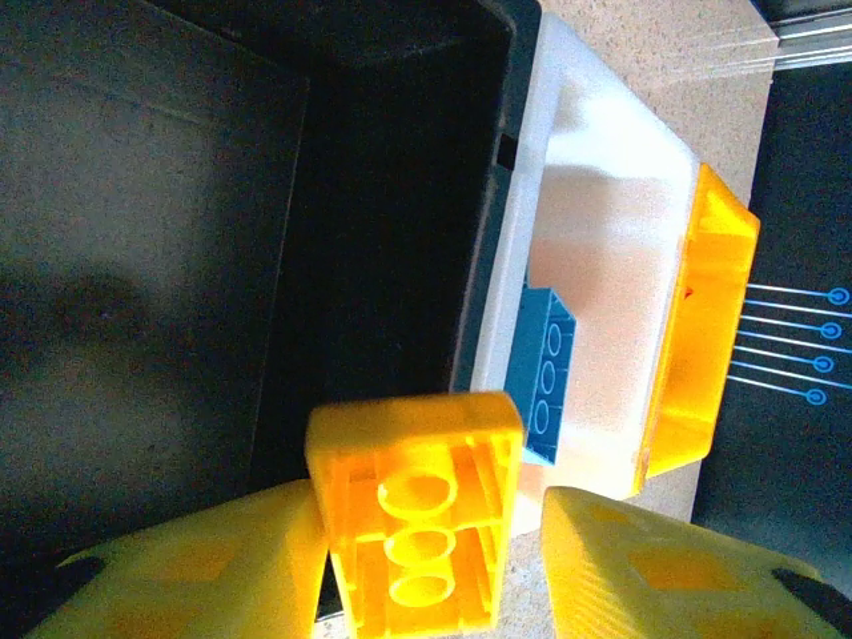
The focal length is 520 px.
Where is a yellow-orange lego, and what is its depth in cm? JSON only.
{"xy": [413, 473], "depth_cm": 8.2}
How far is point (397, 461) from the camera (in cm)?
8.3
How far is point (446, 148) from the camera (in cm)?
12.3
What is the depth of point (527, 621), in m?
0.352
